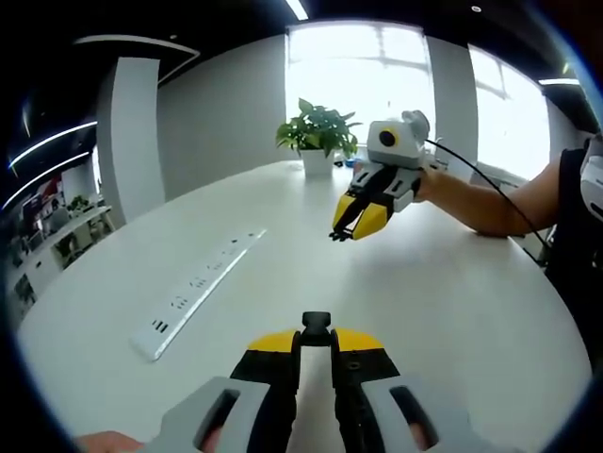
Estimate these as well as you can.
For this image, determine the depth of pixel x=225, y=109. 1.98 m
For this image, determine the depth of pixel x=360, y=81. 1.74 m
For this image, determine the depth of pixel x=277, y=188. 0.70 m
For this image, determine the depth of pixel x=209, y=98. 1.92 m
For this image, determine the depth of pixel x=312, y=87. 1.90 m
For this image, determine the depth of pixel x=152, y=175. 1.78 m
